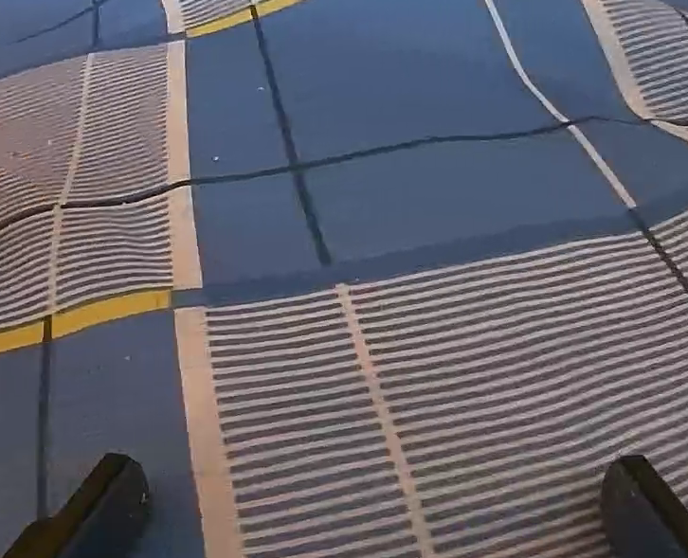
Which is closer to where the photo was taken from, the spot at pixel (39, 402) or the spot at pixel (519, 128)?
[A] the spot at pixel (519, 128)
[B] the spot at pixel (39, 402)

[B]

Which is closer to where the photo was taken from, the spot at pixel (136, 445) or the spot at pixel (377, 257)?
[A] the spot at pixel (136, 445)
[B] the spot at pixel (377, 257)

[A]

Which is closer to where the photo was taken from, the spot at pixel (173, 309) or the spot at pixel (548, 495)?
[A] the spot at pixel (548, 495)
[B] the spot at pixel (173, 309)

[A]

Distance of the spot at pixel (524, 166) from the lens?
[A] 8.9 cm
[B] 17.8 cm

[B]

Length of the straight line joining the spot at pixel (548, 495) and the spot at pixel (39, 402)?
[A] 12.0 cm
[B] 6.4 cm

[A]

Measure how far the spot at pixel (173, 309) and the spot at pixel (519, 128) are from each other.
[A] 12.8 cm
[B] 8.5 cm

[A]

